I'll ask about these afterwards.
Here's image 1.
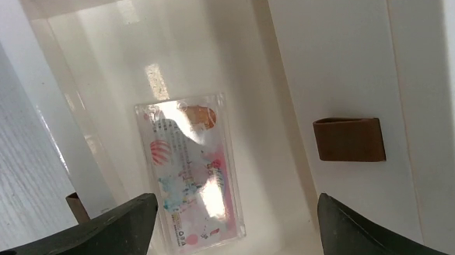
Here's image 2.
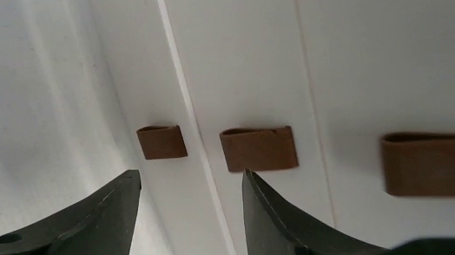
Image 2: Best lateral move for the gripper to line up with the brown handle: right.
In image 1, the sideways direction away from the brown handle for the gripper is left.
